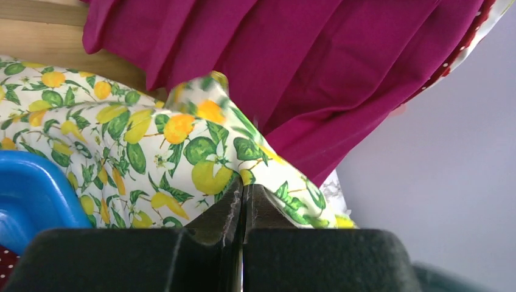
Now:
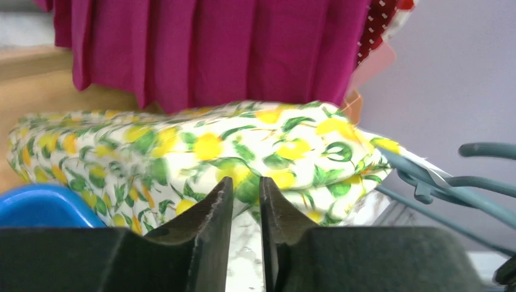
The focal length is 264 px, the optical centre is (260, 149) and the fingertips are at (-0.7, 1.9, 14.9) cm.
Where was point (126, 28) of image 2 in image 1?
[165, 5]
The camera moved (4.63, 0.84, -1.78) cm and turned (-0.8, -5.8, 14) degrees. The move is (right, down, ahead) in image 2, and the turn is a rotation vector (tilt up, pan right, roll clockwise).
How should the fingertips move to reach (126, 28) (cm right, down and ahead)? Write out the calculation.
In image 1: (165, 5)
Lens distortion: small
Corrected for the turn = (165, 5) rotated by (0.8, 5.8, -14) degrees = (162, 29)
Shift in x = 162 - 126 = 36 px
Pixels from centre = 162 - 260 = -98 px
Depth = (focal length * move right - pixels from centre * move ahead) / shift = (264 * 4.63 - (-98) * (-1.78)) / 36 = (1222.32 - 174.44) / 36 = 1047.88 / 36 = 29.1 cm
Right of the camera ≈ -14.9 cm
Down from the camera ≈ -13.5 cm
From the fingertips = (right, down, depth) - fingertips = (-14.9, -13.5, 29.1) - (-0.7, 1.9, 14.9) = (-14.2, -15.4, 14.2) cm
Between the fingers? no
